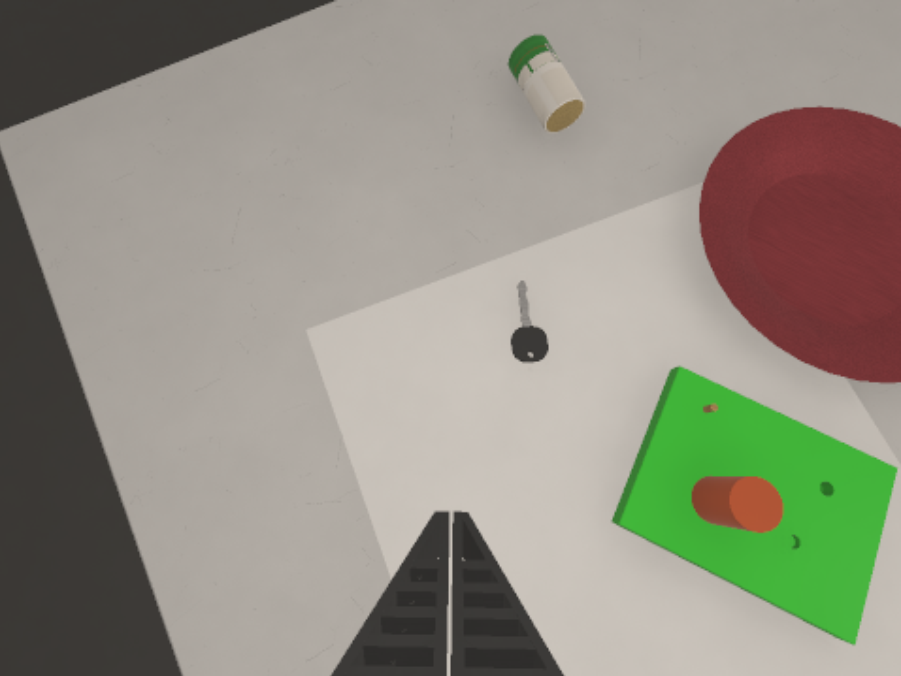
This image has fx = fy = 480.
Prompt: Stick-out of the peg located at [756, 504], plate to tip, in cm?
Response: 4 centimeters.

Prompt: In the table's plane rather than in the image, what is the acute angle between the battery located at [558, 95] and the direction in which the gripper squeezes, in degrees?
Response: 65 degrees.

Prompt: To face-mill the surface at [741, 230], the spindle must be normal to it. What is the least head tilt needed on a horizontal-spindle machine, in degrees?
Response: 70 degrees.

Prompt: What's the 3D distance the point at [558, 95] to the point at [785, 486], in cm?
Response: 29 centimeters.

